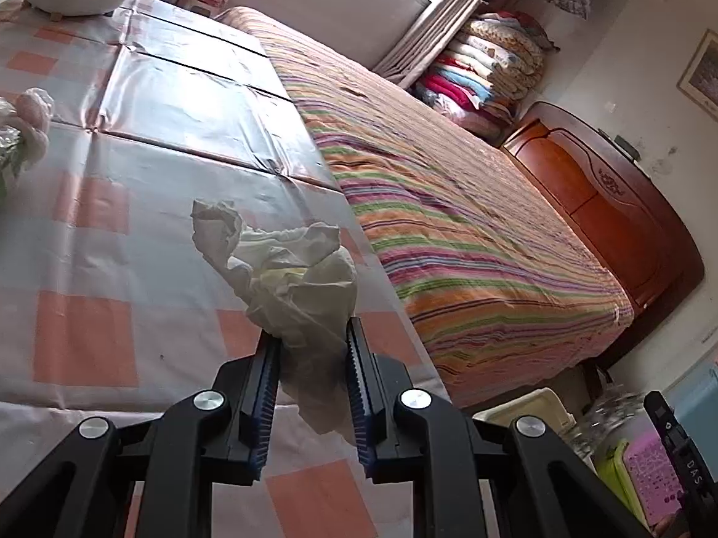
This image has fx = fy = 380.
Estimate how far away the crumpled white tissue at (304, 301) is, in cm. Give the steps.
Real span ≈ 3.4 cm
Edge pixels: (261, 328), (355, 270)
Apparent span = sqrt((355 - 261)^2 + (328 - 270)^2) = 110 px
Depth = focal length * real span / apparent span = 380 * 3.4 / 110 = 11.7 cm
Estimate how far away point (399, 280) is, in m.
0.412
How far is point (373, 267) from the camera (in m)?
0.375
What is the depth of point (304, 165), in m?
0.466
